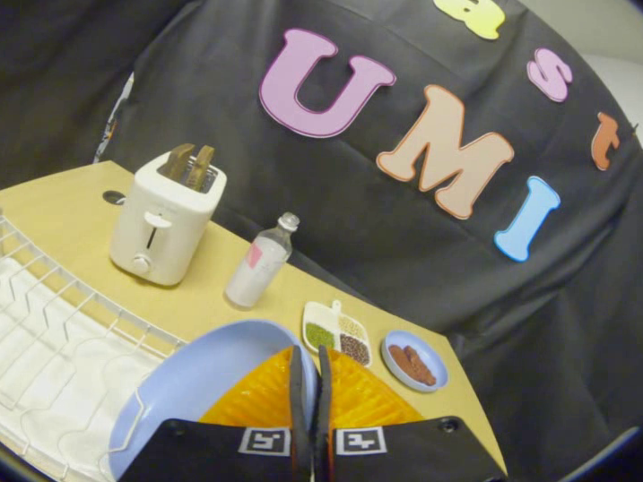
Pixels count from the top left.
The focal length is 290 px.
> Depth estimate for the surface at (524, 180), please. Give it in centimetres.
About 75.6 centimetres
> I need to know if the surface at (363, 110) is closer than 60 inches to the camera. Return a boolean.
True
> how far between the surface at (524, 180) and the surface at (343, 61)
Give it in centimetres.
About 68.4 centimetres
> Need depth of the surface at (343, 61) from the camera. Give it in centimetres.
About 64.7 centimetres
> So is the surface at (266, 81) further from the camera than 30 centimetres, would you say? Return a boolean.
True
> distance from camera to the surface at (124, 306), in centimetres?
About 34.1 centimetres
